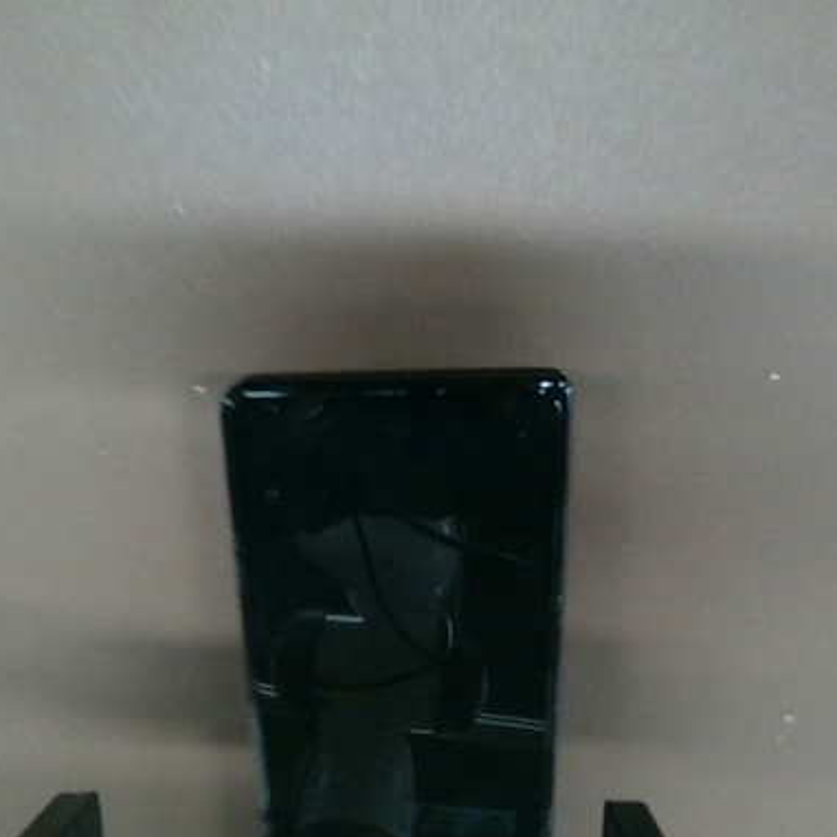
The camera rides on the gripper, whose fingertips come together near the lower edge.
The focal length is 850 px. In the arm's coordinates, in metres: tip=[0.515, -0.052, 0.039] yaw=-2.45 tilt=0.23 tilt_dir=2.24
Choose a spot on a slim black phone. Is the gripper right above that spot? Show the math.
Slim black phone: at (398, 497)
Going straight down, the gripper lands at: (367, 729)
Gap right in the picture ≈ 0.008 m
Gap up in the picture ≈ 0.055 m
Picture right, in the arm's axes = (cos(yaw), sin(yaw)) = (cos(-2.45), sin(-2.45)) = (-0.770, -0.638)
Picture up, in the arm's axes = (-sin(yaw), cos(yaw)) = (0.638, -0.770)
Move = gap right × picture right + gap up × picture up = 0.008 × (-0.770, -0.638) + 0.055 × (0.638, -0.770) = (0.029, -0.047) m
Goal = tip + move = (0.515, -0.052) + (0.029, -0.047) = (0.544, -0.099) m
Length of the move = √(0.029² + (-0.047)²) = 0.055 m
Lined up (within 0.02 m)? 0.055 ≥ 0.02, so no
